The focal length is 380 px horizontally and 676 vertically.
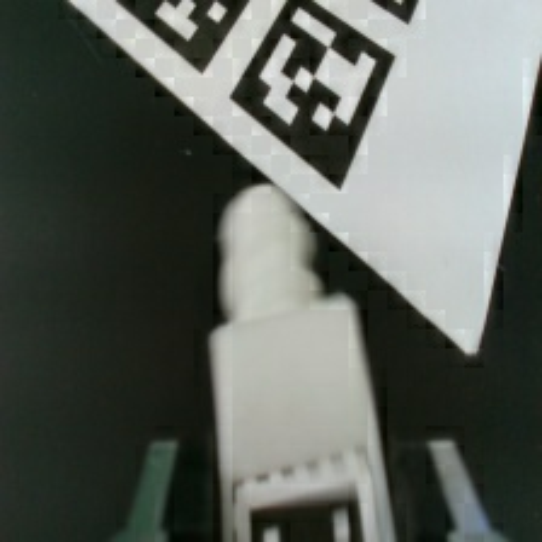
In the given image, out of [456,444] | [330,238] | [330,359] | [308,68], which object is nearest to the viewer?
[330,359]

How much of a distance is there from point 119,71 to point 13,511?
0.094 metres

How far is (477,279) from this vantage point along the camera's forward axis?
0.394 feet

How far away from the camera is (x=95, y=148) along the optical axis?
5.34 inches

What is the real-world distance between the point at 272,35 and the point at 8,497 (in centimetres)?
12.5

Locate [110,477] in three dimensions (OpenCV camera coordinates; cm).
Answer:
(-4.2, 3.0, 9.8)

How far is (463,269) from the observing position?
121 millimetres

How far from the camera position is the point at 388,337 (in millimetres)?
113

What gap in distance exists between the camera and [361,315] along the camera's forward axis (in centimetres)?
11.5

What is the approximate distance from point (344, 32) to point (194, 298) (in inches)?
3.58

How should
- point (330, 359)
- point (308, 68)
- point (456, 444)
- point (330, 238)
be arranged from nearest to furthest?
point (330, 359) → point (456, 444) → point (330, 238) → point (308, 68)

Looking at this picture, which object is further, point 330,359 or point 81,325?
point 81,325

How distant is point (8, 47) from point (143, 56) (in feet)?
0.180

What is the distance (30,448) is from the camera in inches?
3.96

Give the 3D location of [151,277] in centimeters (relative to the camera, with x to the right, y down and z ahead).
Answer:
(-3.8, 0.2, 11.9)

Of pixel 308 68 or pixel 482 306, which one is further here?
pixel 308 68

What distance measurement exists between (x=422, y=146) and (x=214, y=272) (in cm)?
7.9

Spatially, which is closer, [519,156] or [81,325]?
[81,325]

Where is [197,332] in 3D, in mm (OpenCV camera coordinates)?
(-23, 11, 112)

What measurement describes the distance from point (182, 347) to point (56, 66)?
9.0 centimetres

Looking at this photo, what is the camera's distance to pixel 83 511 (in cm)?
9.6

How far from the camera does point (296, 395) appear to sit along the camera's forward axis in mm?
79

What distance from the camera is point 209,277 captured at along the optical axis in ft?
0.390
